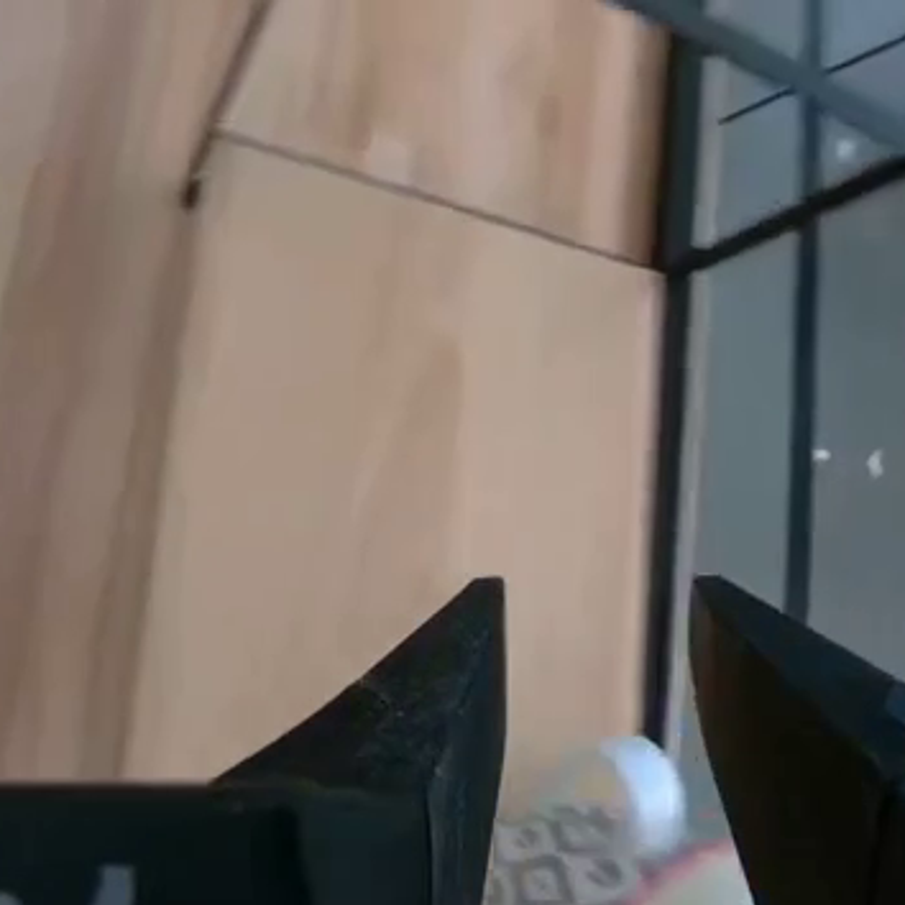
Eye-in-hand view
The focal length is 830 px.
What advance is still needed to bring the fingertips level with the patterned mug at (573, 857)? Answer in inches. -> 3.7
